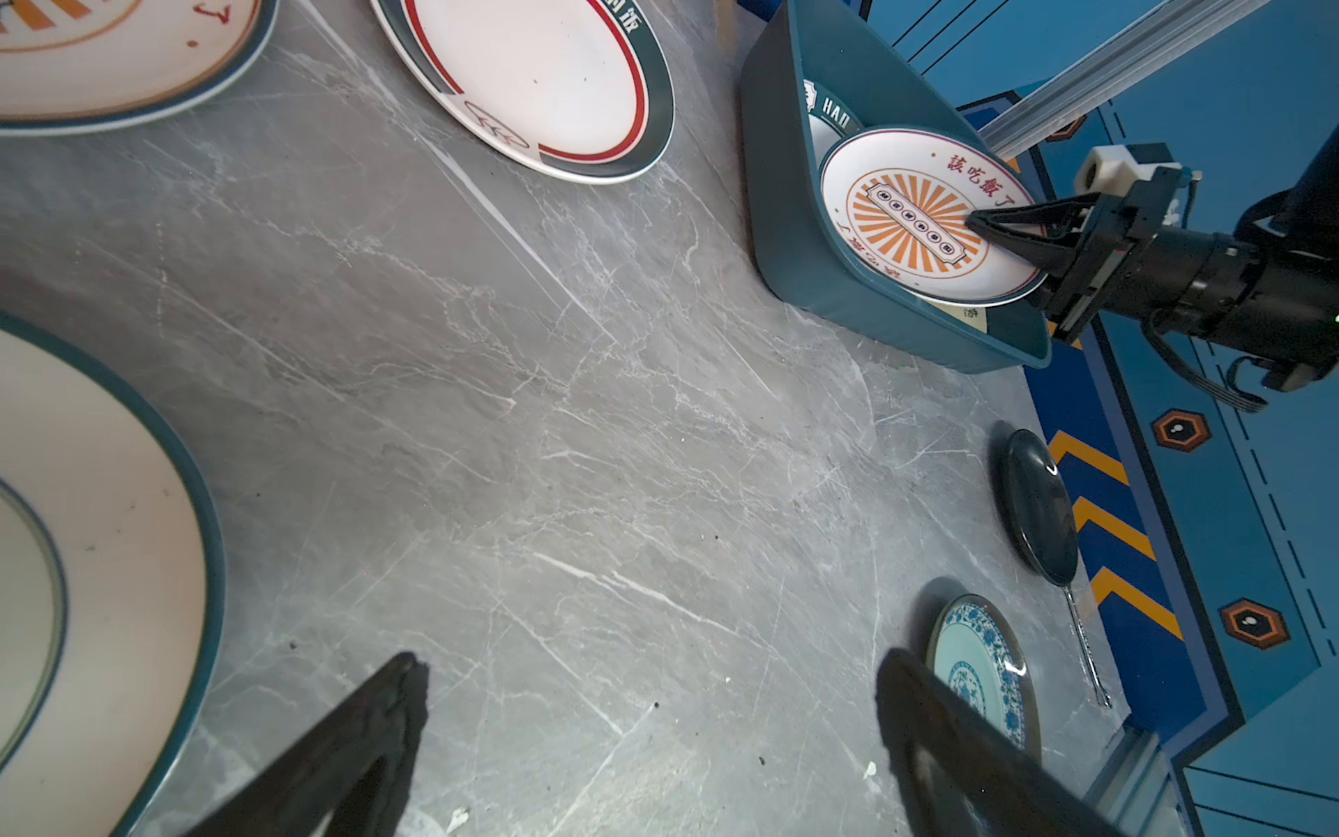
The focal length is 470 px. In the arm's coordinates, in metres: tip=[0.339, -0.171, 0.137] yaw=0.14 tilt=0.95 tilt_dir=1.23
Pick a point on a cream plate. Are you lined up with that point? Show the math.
Cream plate: pixel (100, 475)
Where the gripper would land if lowered straight down: (483, 635)
Gap right in the image ≈ -0.118 m
Gap up in the image ≈ 0.046 m
Image right, in the arm's axes = (cos(yaw), sin(yaw)) = (cos(0.14), sin(0.14)) = (0.990, 0.140)
Image up, in the arm's axes = (-sin(yaw), cos(yaw)) = (-0.140, 0.990)
Move = gap right × image right + gap up × image up = -0.118 × (0.990, 0.140) + 0.046 × (-0.140, 0.990) = (-0.123, 0.029) m
Target = tip + move = (0.339, -0.171) + (-0.123, 0.029) = (0.216, -0.142) m
Distance to move = √((-0.123)² + 0.029²) = 0.126 m
Lined up (within 0.02 m)? 0.126 ≥ 0.02, so no
